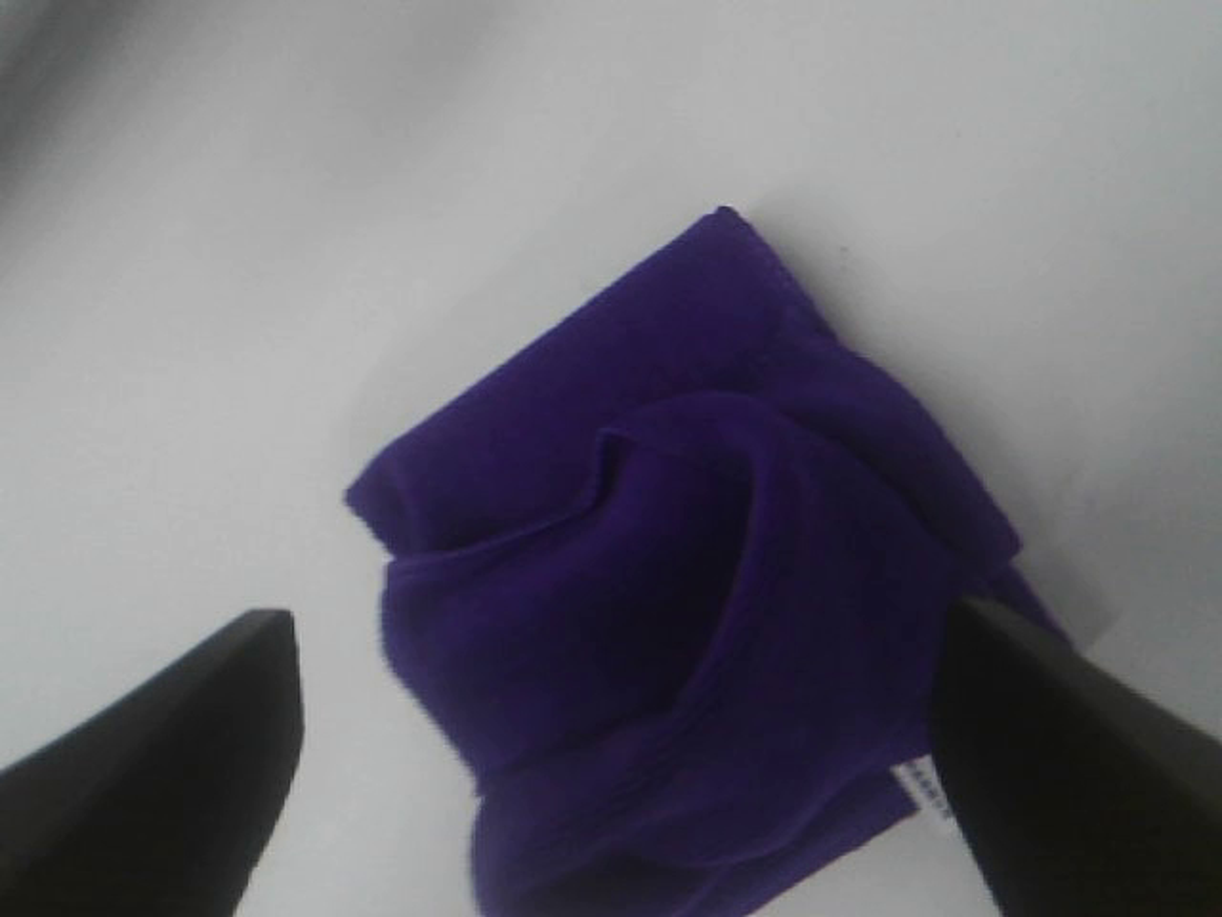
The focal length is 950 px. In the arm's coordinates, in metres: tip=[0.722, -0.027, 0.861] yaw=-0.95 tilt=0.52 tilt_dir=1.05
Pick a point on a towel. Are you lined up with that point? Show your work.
Towel: pixel (688, 633)
Spot straight below the gripper: (692, 616)
Offset right in the picture ≈ 0.000 m
Offset up in the picture ≈ -0.004 m
Picture right, in the arm's axes = (cos(yaw), sin(yaw)) = (cos(-0.95), sin(-0.95)) = (0.582, -0.813)
Picture up, in the arm's axes = (-sin(yaw), cos(yaw)) = (0.813, 0.582)
Move = offset right × picture right + offset up × picture up = 0.000 × (0.582, -0.813) + (-0.004) × (0.813, 0.582) = (-0.003, -0.002) m
Goal = tip + move = (0.722, -0.027) + (-0.003, -0.002) = (0.719, -0.029) m
Distance to move = √((-0.003)² + (-0.002)²) = 0.004 m
Lined up (within 0.02 m)? 0.004 < 0.02, so yes
